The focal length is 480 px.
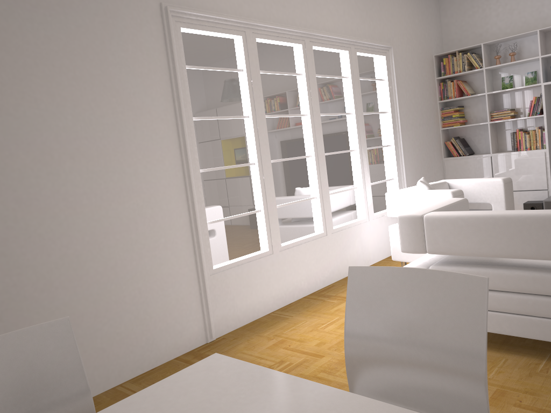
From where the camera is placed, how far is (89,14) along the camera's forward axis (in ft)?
9.92

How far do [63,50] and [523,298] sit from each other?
3.09 metres

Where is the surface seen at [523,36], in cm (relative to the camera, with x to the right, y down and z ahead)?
(317, -205, 609)

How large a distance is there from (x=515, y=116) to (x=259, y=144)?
411 centimetres

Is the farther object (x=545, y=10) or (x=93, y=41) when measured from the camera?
(x=545, y=10)

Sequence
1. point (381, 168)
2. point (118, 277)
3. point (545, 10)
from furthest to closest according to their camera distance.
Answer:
1. point (545, 10)
2. point (381, 168)
3. point (118, 277)

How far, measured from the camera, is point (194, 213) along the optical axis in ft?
11.6

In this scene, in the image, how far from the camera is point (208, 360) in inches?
59.9

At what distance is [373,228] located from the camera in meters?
5.41

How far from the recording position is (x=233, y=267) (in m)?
3.85

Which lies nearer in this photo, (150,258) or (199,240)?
(150,258)

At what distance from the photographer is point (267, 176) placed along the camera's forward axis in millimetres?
4168

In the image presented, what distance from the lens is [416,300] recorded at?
1517mm

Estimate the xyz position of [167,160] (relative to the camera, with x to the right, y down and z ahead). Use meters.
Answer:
(-0.78, -0.26, 3.42)

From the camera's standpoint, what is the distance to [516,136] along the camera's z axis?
6.24 m

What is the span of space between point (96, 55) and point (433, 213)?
2.39m

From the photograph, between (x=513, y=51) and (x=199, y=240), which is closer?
(x=199, y=240)

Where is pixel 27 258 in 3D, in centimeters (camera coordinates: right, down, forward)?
(-141, 35, 271)

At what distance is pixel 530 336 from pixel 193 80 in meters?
2.85

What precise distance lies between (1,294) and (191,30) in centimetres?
227

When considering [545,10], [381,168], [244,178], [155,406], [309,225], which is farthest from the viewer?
[545,10]

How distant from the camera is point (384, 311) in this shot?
1.58 metres

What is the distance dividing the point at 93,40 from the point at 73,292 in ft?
5.20
